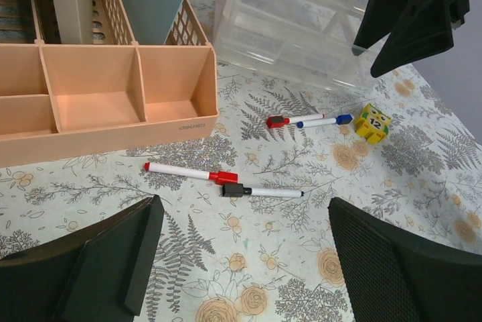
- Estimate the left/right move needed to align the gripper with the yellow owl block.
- right 20.6cm
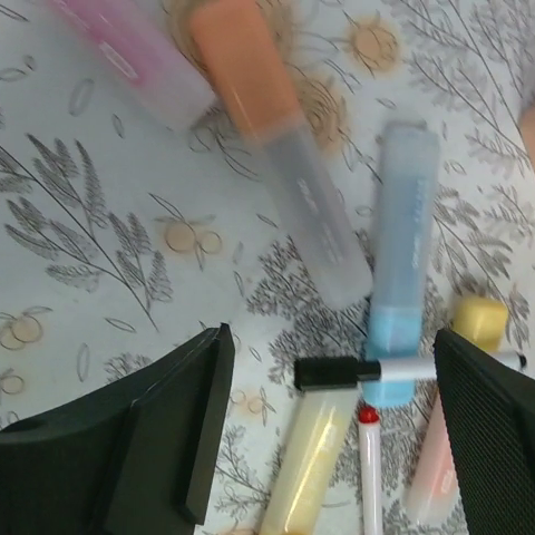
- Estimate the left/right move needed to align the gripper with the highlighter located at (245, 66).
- left 2.9cm
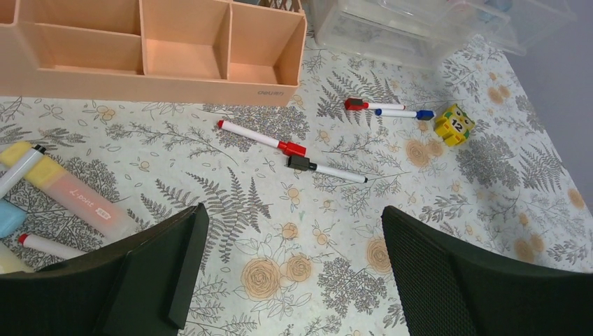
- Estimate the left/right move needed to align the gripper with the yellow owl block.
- right 24.9cm
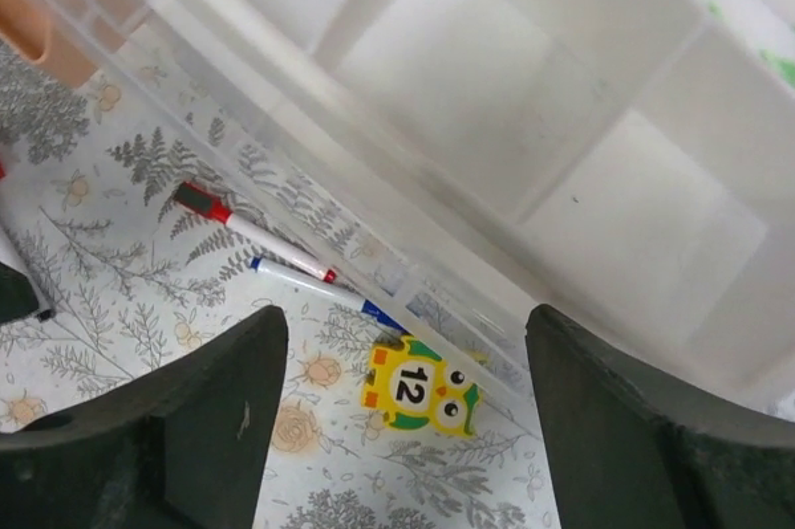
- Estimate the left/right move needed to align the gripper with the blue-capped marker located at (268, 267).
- left 8.3cm
